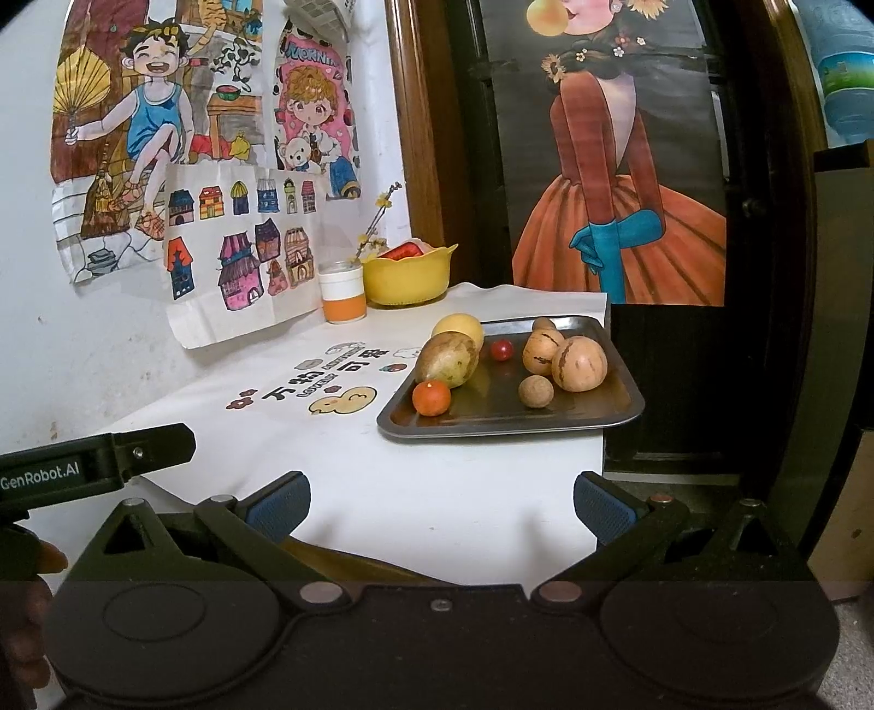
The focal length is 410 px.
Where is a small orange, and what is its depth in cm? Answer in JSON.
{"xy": [430, 397], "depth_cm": 33.4}
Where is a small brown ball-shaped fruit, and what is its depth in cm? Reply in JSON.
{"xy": [536, 392], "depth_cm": 31.5}
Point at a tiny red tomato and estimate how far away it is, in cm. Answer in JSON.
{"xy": [501, 350], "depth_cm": 43.7}
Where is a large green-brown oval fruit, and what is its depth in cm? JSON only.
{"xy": [448, 359], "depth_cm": 36.5}
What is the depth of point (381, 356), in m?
0.510
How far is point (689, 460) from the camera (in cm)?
108.4
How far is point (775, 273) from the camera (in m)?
0.763
